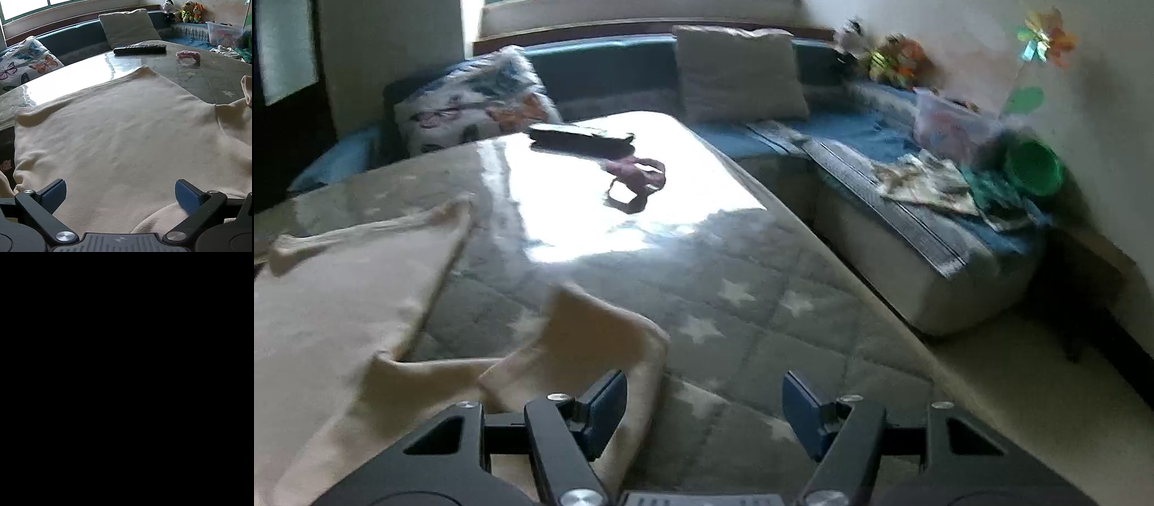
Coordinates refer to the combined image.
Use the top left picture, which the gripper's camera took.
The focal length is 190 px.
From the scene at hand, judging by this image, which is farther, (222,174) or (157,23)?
(157,23)

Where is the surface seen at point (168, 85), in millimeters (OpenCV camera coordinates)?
(75, -71, 323)

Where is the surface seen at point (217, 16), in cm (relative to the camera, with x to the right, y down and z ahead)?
(101.3, -122.6, 168.7)

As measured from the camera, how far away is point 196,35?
1839mm

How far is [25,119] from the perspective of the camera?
0.985ft

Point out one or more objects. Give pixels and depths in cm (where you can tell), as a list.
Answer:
- cream short-sleeved shirt (132, 135): 23.3 cm
- pink hair tie (189, 56)
- black remote (140, 49): 54.9 cm
- glass-topped table (74, 73)
- plastic box (225, 33): 146.5 cm

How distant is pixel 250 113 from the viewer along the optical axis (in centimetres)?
23.4

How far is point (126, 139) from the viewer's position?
230 mm

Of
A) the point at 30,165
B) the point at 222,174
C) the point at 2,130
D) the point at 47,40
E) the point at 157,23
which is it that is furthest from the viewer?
the point at 157,23

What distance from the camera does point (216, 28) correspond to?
5.000 ft

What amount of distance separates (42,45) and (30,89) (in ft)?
4.51

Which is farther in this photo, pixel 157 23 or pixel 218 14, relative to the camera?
pixel 157 23

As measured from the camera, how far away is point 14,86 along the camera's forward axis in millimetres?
1207

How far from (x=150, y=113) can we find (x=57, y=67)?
54.70 inches

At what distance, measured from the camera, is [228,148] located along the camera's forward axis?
185 mm

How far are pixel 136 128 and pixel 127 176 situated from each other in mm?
75

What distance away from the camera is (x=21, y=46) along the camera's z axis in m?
1.34

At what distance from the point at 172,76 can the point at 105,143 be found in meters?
0.23
